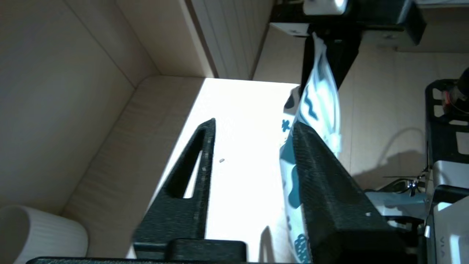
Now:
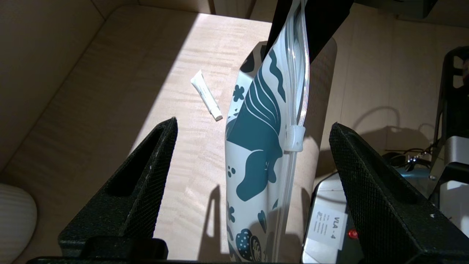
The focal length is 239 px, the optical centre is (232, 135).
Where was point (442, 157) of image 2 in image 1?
[432, 181]
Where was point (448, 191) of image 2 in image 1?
[439, 212]
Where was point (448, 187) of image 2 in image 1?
[439, 208]
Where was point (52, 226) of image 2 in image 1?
[98, 250]
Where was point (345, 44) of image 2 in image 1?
[349, 78]
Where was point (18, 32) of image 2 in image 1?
[79, 108]
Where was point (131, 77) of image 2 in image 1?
[155, 132]
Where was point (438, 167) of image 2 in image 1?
[430, 190]
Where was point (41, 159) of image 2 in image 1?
[90, 199]
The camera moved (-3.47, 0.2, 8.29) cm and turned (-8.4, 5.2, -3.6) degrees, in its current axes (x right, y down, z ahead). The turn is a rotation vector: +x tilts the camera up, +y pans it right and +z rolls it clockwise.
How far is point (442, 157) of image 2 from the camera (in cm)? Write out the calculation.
Same point in image 1: (432, 181)
Lens distortion: small
With the camera's turn undone = (432, 181) rotated by (8.4, -5.2, 3.6) degrees = (392, 154)
Parallax in x = 392 - 442 = -50 px
Pixels from centre = 392 - 232 = 160 px
Depth = (focal length * move right - pixels from centre * move ahead) / parallax = (239 * (-3.47) - 160 * 8.29) / (-50) = (-829.33 - 1326.4) / (-50) = -2155.73 / (-50) = 43.1 cm
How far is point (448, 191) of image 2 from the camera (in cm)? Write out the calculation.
Same point in image 1: (439, 212)
Lens distortion: small
With the camera's turn undone = (439, 212) rotated by (8.4, -5.2, 3.6) degrees = (394, 182)
Parallax in x = 394 - 448 = -54 px
Pixels from centre = 394 - 232 = 162 px
Depth = (focal length * move right - pixels from centre * move ahead) / parallax = (239 * (-3.47) - 162 * 8.29) / (-54) = (-829.33 - 1342.98) / (-54) = -2172.31 / (-54) = 40.2 cm
